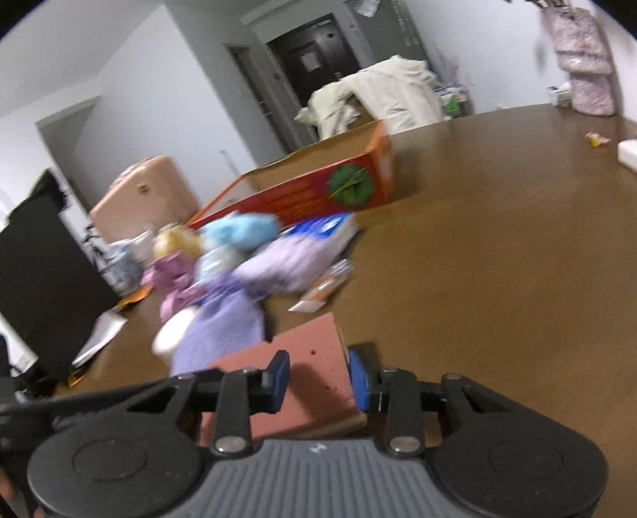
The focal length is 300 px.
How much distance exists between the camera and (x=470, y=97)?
1.454 m

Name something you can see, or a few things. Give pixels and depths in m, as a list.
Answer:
- pink suitcase (143,195): 0.653 m
- dark door (315,56): 3.578 m

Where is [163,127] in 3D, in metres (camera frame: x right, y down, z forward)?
(-1.697, -1.739, 2.537)

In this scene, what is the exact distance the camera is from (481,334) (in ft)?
0.539

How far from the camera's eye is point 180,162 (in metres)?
2.811

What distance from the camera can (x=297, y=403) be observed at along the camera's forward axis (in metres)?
0.138

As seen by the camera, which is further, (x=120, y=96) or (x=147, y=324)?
(x=120, y=96)

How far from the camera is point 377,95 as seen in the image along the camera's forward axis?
0.966m

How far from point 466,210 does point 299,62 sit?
4.887m

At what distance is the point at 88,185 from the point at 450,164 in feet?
15.295

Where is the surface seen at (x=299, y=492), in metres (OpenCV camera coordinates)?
(-0.003, 0.034, 0.041)

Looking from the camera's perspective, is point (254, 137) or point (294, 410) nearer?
point (294, 410)

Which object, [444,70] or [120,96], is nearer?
[444,70]

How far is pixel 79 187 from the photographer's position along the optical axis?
3.129 m

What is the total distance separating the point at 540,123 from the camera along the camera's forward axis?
1.200 feet

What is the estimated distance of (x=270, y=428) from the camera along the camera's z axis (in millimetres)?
135

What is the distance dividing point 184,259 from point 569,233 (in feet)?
1.424

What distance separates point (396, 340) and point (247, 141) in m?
3.050
